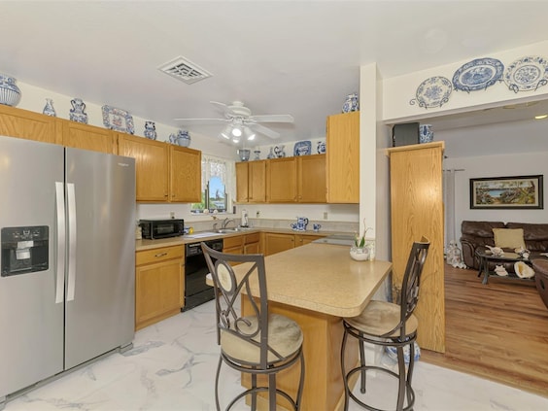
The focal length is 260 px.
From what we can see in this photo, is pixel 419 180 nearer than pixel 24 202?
No

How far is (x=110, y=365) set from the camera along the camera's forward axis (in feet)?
7.47

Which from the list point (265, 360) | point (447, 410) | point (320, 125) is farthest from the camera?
point (320, 125)

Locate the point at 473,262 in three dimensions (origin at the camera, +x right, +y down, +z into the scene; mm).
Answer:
(4150, 1189, 5074)

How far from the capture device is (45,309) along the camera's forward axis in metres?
1.99

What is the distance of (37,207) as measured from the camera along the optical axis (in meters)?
1.95

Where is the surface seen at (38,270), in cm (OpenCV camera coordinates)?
(-171, 47, 197)

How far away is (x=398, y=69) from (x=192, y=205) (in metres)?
3.49

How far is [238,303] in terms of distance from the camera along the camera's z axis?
3645 millimetres

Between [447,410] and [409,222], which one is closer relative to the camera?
[447,410]

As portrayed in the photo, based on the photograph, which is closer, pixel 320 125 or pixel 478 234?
pixel 320 125

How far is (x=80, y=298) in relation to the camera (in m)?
2.18

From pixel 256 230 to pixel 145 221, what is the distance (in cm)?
178

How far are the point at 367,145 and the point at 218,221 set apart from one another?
3.29 meters

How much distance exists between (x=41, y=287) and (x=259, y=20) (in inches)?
95.4

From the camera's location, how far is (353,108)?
7.63 ft

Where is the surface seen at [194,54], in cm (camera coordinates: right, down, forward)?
(-61, -118, 205)

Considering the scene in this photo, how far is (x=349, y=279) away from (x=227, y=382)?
132 cm

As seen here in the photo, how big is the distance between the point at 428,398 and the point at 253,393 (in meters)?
1.26

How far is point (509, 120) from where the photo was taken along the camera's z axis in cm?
347

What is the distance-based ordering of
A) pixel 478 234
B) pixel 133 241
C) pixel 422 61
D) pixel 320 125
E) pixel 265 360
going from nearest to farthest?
pixel 265 360, pixel 422 61, pixel 133 241, pixel 320 125, pixel 478 234

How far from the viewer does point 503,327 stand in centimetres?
270

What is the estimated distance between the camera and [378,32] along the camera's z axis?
1.72 metres
